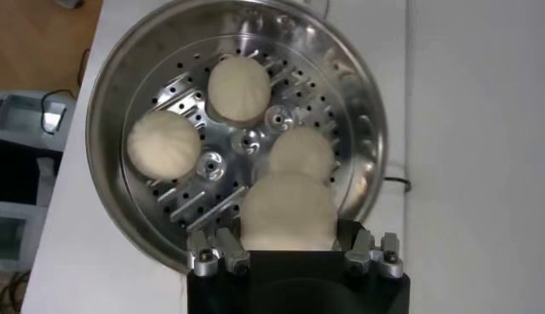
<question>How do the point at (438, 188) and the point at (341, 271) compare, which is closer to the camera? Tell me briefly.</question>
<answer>The point at (341, 271), I think.</answer>
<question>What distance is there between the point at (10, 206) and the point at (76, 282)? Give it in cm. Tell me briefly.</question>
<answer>Around 64.1 centimetres, point to point.</answer>
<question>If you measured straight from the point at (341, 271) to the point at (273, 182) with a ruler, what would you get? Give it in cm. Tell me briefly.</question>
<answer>approx 9.7 centimetres</answer>
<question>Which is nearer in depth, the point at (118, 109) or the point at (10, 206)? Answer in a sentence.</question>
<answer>I'd say the point at (118, 109).</answer>
